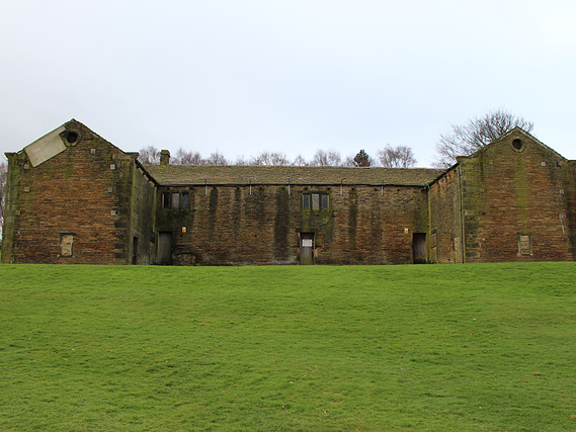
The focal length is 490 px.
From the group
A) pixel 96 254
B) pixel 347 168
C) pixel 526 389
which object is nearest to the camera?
pixel 526 389

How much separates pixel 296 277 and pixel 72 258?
1328 cm

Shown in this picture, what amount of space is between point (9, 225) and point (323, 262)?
58.9 feet

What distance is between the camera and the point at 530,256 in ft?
87.1

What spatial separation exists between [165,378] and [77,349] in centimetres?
280

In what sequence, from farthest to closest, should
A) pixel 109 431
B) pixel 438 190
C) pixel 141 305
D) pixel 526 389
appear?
pixel 438 190 > pixel 141 305 > pixel 526 389 > pixel 109 431

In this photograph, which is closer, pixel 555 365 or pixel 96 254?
pixel 555 365

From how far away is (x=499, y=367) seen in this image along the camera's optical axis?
10045mm

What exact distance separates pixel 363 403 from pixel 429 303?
25.0ft

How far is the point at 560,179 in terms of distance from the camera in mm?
27771

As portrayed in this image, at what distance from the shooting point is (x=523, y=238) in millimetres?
26694

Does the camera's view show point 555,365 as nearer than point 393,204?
Yes

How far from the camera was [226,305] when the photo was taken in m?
15.0

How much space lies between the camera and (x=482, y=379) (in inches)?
368

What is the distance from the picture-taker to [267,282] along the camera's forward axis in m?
18.4

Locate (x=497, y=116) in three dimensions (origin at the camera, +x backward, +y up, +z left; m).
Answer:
(-49.87, 10.23, -21.62)

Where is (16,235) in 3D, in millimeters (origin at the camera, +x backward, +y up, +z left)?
(-26323, -1024, 14420)

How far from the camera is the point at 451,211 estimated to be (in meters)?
28.1

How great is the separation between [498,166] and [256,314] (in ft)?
63.2

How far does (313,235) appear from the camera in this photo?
3195 cm

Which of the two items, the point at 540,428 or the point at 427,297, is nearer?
the point at 540,428

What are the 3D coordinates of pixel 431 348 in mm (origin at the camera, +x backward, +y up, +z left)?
(-11228, -3071, -3330)

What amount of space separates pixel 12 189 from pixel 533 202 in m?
28.9
